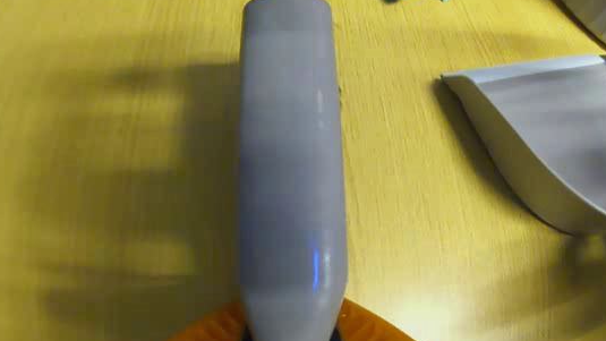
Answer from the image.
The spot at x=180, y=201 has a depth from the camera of 17.4 centimeters.
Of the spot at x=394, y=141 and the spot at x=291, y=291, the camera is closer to the spot at x=291, y=291.
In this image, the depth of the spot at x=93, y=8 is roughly 21.8 centimeters.
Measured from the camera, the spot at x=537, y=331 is 15.9 centimeters away.
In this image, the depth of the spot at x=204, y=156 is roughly 18.4 centimeters.
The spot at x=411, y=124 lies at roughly 20.1 centimeters from the camera.
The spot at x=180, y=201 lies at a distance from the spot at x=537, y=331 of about 21.7 centimeters.
